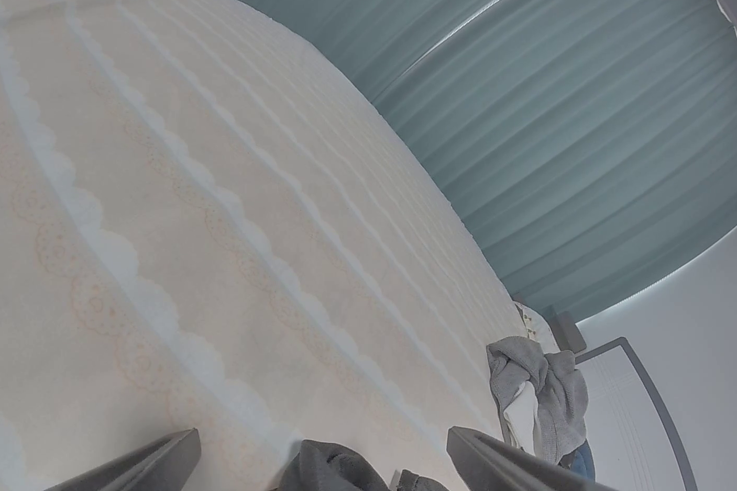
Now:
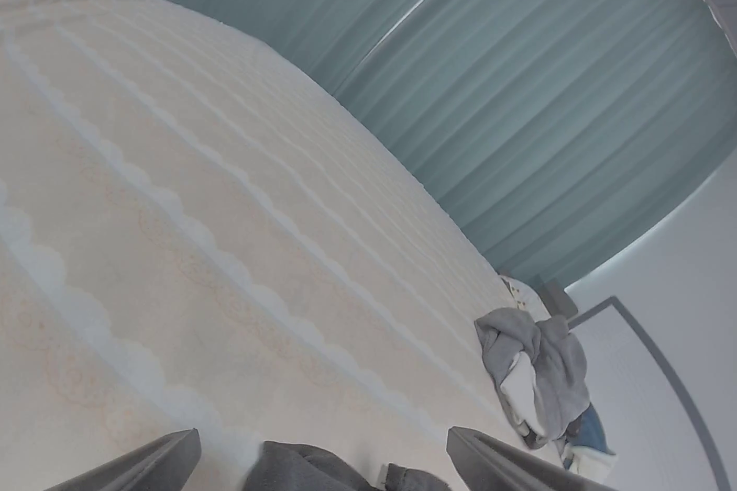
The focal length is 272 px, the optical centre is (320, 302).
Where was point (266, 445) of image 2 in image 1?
[303, 443]
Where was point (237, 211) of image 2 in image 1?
[289, 219]
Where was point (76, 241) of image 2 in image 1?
[146, 232]
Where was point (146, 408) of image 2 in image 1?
[206, 398]
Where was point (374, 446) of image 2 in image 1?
[392, 452]
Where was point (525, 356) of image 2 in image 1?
[530, 386]
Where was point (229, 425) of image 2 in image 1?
[276, 420]
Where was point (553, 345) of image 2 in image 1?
[559, 378]
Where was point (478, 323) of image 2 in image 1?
[490, 348]
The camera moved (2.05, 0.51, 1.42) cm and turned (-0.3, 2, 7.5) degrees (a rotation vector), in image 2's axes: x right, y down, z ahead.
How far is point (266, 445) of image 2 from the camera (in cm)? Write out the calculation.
In image 1: (303, 443)
Lens distortion: too large to triangulate
Depth ≈ 10.8 cm
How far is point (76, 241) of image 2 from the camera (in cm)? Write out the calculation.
In image 1: (146, 232)
Lens distortion: too large to triangulate
Depth ≈ 9.6 cm
